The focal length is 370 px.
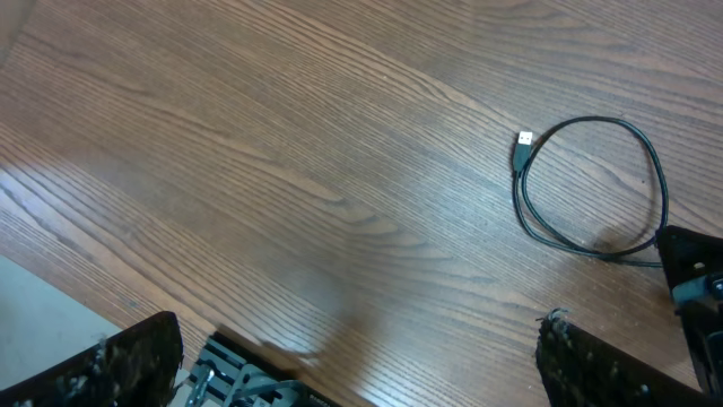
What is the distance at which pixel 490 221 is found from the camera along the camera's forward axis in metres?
0.39

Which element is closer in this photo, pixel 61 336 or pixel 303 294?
pixel 303 294

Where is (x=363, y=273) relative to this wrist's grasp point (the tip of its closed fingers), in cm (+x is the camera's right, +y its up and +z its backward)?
(0.1, -4.2, -30.9)

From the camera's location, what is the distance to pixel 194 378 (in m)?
0.40

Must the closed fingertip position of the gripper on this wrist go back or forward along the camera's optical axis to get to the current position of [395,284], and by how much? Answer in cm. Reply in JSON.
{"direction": "forward", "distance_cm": 30.6}

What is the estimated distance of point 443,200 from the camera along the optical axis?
396 millimetres

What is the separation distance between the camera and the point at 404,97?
403 mm

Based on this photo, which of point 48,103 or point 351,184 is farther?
point 48,103

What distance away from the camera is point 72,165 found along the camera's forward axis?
44.3 centimetres

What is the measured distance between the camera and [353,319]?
405 millimetres

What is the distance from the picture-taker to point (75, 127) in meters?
0.44

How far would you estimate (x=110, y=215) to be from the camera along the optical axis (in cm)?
43.7

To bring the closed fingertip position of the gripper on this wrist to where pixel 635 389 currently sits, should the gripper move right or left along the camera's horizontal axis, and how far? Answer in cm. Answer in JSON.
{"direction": "right", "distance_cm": 4.7}

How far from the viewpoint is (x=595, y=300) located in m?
0.38

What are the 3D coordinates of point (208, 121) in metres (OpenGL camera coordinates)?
(-0.180, 0.096, -0.426)

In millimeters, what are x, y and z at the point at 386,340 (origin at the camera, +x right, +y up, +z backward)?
(26, -149, -401)

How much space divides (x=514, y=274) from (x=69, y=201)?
1.729 feet

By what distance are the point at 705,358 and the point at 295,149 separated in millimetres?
404

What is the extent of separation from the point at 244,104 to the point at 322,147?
0.344 ft

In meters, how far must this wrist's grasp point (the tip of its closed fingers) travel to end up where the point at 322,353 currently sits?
0.34

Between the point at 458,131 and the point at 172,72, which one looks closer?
the point at 458,131

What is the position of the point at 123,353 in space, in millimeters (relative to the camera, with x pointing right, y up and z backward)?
(-49, -30, -74)

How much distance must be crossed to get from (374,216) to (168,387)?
12.62 inches

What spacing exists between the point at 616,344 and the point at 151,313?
51.4 cm

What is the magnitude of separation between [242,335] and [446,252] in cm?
24.9
